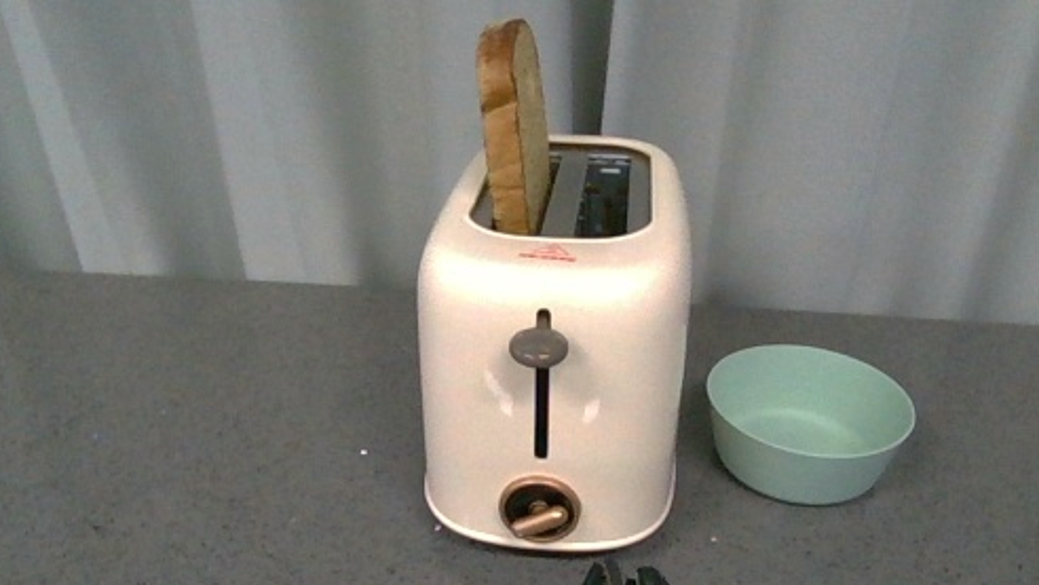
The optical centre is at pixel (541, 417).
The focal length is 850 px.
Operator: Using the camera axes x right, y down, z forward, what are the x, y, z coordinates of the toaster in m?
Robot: (0.005, -0.034, 0.343)
